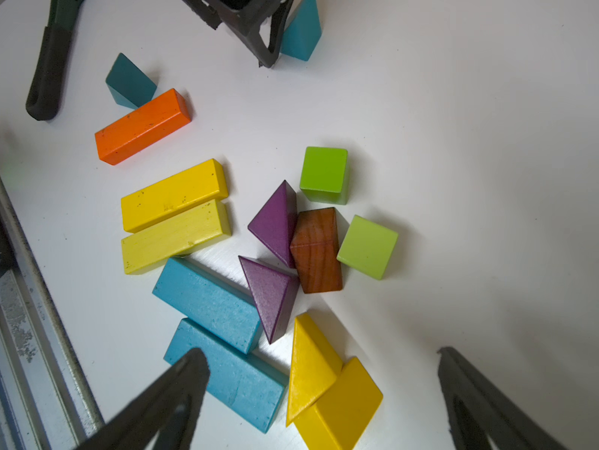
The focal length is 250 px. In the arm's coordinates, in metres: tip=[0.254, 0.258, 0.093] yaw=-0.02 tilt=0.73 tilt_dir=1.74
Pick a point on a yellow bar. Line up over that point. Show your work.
Yellow bar: at (178, 236)
Going straight down, the gripper lands at: (335, 331)
Error right in the picture ≈ -0.124 m
Error up in the picture ≈ 0.064 m
Picture right, in the arm's axes = (cos(yaw), sin(yaw)) = (cos(-0.02), sin(-0.02)) = (1.000, -0.020)
Picture up, in the arm's axes = (-sin(yaw), cos(yaw)) = (0.020, 1.000)
Move = error right × picture right + error up × picture up = -0.124 × (1.000, -0.020) + 0.064 × (0.020, 1.000) = (-0.123, 0.066) m
Goal = tip + move = (0.254, 0.258) + (-0.123, 0.066) = (0.131, 0.324) m
Distance to move = √((-0.123)² + 0.066²) = 0.140 m
Lined up already (within 0.02 m)? 0.140 ≥ 0.02, so no
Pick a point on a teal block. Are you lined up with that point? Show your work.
Teal block: at (203, 297)
Going straight down, the gripper lands at: (335, 331)
Error right in the picture ≈ -0.097 m
Error up in the picture ≈ 0.020 m
Picture right, in the arm's axes = (cos(yaw), sin(yaw)) = (cos(-0.02), sin(-0.02)) = (1.000, -0.020)
Picture up, in the arm's axes = (-sin(yaw), cos(yaw)) = (0.020, 1.000)
Move = error right × picture right + error up × picture up = -0.097 × (1.000, -0.020) + 0.020 × (0.020, 1.000) = (-0.097, 0.022) m
Goal = tip + move = (0.254, 0.258) + (-0.097, 0.022) = (0.157, 0.280) m
Distance to move = √((-0.097)² + 0.022²) = 0.099 m
Lined up (within 0.02 m)? 0.099 ≥ 0.02, so no
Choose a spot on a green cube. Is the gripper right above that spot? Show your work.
Green cube: at (368, 244)
Going straight down, the gripper lands at: (335, 331)
Error right in the picture ≈ 0.024 m
Error up in the picture ≈ 0.052 m
Picture right, in the arm's axes = (cos(yaw), sin(yaw)) = (cos(-0.02), sin(-0.02)) = (1.000, -0.020)
Picture up, in the arm's axes = (-sin(yaw), cos(yaw)) = (0.020, 1.000)
Move = error right × picture right + error up × picture up = 0.024 × (1.000, -0.020) + 0.052 × (0.020, 1.000) = (0.025, 0.052) m
Goal = tip + move = (0.254, 0.258) + (0.025, 0.052) = (0.279, 0.310) m
Distance to move = √(0.025² + 0.052²) = 0.058 m
Lined up (within 0.02 m)? 0.058 ≥ 0.02, so no
